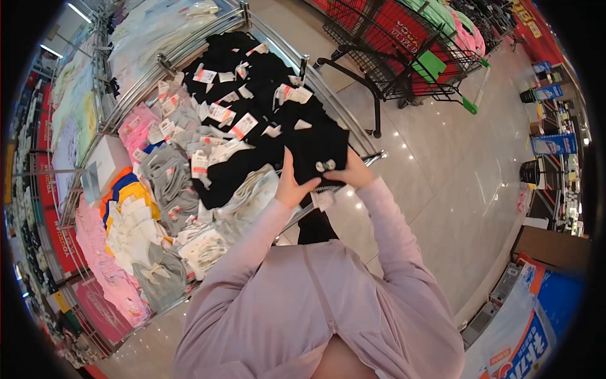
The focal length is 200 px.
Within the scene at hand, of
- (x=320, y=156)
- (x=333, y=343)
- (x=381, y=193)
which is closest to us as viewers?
(x=333, y=343)

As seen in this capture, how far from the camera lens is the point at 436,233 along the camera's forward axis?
1.51 metres

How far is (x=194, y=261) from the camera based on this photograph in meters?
0.52

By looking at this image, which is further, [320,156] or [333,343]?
[320,156]

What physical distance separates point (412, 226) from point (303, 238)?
3.890 ft

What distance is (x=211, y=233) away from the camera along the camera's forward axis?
507mm

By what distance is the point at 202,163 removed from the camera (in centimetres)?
54.0

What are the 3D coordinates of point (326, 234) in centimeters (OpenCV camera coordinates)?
(10.2, 19.0, 82.1)

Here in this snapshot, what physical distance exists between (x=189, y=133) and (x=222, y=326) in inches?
22.07

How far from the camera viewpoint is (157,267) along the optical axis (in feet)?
1.73

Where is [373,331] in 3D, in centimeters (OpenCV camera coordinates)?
(8.9, 17.5, 18.4)

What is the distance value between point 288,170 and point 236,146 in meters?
0.24

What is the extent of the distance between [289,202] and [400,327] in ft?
1.00

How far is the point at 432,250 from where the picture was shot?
154.0cm

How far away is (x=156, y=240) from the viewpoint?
1.692 feet

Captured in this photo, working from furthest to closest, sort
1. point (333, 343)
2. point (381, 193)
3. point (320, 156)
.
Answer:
point (320, 156) > point (381, 193) > point (333, 343)

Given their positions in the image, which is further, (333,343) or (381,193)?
(381,193)

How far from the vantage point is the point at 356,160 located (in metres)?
0.38

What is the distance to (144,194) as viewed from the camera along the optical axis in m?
0.53

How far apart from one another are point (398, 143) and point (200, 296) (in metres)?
1.63

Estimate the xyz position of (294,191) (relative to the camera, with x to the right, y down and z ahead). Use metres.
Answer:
(-0.016, 0.000, 0.394)

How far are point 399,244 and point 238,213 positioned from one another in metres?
0.43
